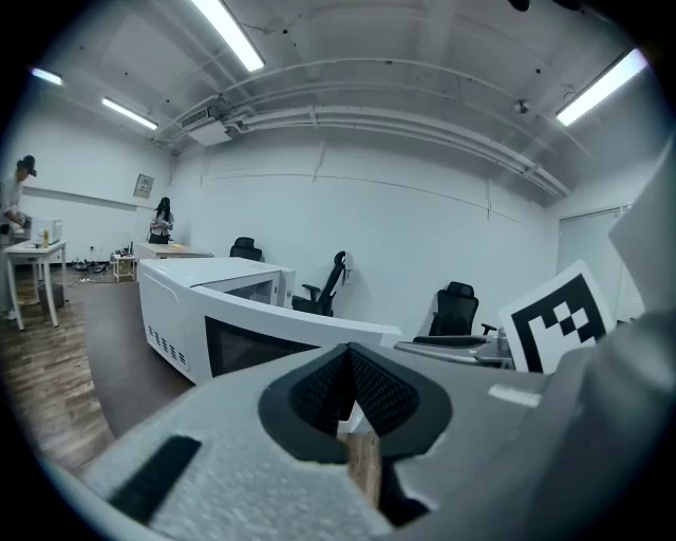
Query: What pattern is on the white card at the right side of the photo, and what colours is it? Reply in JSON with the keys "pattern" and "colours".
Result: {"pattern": "blocky square marker", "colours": ["black", "white"]}
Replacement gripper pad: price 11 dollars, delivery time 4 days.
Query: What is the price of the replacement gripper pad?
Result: The replacement gripper pad costs 11 dollars.
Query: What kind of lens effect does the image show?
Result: Wide fisheye distortion with dark corners.
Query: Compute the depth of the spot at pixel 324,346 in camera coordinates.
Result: 21.1 centimeters
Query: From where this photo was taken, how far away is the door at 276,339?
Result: 21.1 centimeters
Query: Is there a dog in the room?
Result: No, there's no dog.
